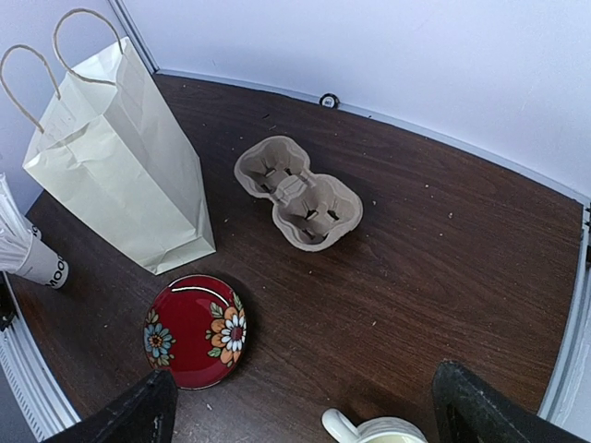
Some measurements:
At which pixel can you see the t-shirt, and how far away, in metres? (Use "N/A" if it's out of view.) N/A
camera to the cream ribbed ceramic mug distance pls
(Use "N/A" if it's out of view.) 0.23 m
